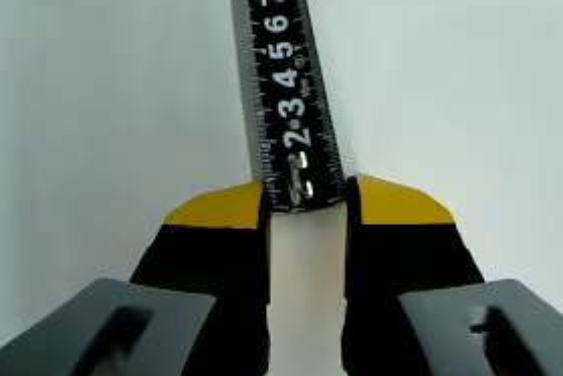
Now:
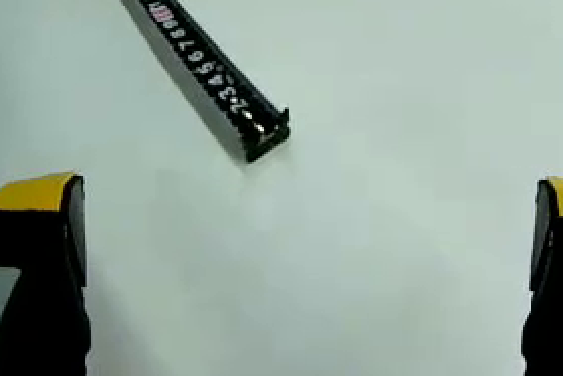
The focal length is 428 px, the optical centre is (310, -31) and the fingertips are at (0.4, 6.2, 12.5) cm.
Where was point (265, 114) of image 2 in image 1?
[319, 140]
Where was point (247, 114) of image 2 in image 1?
[297, 126]
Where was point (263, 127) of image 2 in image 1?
[307, 160]
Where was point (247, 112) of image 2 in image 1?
[299, 123]
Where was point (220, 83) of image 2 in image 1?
[284, 63]
